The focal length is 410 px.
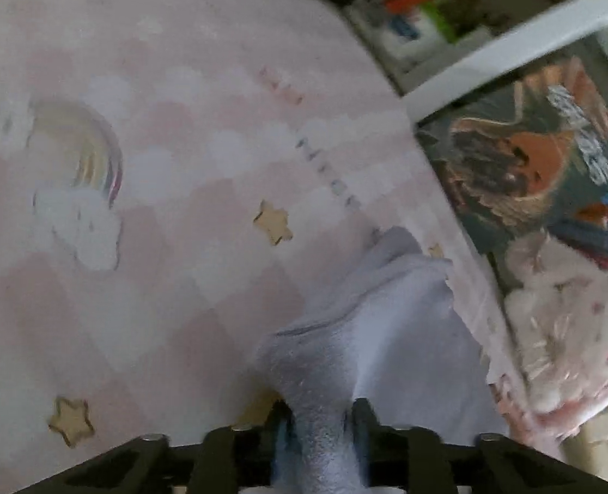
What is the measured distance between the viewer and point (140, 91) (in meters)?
0.187

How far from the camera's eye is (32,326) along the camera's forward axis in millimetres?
110

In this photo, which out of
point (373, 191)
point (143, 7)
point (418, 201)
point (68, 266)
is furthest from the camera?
point (418, 201)

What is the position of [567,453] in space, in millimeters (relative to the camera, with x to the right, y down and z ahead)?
(425, 316, 490)

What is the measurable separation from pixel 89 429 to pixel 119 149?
0.380ft

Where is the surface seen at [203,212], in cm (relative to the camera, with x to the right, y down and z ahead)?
(-4.6, -1.7, 18.4)

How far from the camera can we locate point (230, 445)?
8.4 cm

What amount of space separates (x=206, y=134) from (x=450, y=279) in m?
0.255

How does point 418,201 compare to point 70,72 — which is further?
point 418,201

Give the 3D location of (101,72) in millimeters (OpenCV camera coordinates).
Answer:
(-101, -91, 173)

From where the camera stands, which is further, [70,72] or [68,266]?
[70,72]

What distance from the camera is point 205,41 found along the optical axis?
24.4 centimetres

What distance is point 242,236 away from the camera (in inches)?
7.67

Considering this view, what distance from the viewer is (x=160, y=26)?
0.717 feet

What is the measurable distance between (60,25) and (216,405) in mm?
206

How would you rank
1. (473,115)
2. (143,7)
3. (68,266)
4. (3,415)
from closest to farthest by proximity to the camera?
(3,415) → (68,266) → (143,7) → (473,115)

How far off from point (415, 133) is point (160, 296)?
1.288 ft

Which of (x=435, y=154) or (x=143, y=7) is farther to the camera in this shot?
(x=435, y=154)

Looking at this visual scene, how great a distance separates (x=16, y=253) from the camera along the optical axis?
11.5 cm

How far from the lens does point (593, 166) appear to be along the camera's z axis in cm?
36.3

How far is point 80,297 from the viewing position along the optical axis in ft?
0.416

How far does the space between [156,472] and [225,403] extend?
0.076m

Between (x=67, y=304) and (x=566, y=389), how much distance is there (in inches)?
19.20
